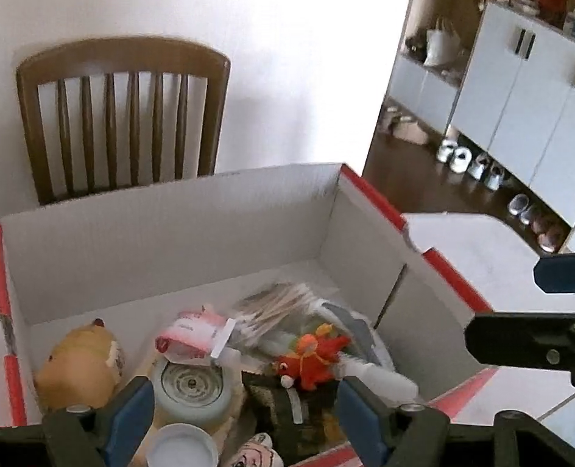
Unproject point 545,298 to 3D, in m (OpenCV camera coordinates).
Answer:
(0.306, 0.068, 0.472)

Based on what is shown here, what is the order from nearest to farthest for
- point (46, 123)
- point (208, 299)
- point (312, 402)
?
1. point (312, 402)
2. point (208, 299)
3. point (46, 123)

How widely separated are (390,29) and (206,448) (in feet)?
3.800

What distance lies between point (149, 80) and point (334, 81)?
1.580 ft

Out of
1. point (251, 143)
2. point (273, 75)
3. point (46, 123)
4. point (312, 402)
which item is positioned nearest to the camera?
point (312, 402)

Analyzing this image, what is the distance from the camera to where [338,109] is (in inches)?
48.07

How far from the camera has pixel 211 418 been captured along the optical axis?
0.816ft

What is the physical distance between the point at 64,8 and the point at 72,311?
73.9 cm

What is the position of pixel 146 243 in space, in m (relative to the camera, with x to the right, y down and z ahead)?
(-0.104, 0.006, 0.326)

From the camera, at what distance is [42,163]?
2.970ft

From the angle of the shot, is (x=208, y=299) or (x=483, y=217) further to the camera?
(x=483, y=217)

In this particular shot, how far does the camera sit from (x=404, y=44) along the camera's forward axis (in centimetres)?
279.7

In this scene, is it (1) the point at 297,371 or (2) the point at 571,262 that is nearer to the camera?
(2) the point at 571,262

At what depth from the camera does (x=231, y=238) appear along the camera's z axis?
368mm

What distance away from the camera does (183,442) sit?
8.87 inches

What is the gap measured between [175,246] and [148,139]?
2.434 ft

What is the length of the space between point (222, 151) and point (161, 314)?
2.801 feet

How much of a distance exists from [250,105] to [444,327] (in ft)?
2.993

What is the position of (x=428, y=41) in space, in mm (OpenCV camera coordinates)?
(903, -1219, 2614)

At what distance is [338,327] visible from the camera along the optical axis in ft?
0.973

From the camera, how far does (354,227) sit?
1.243 ft

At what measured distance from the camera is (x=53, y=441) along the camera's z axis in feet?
0.243

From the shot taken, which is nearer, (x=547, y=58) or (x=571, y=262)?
(x=571, y=262)
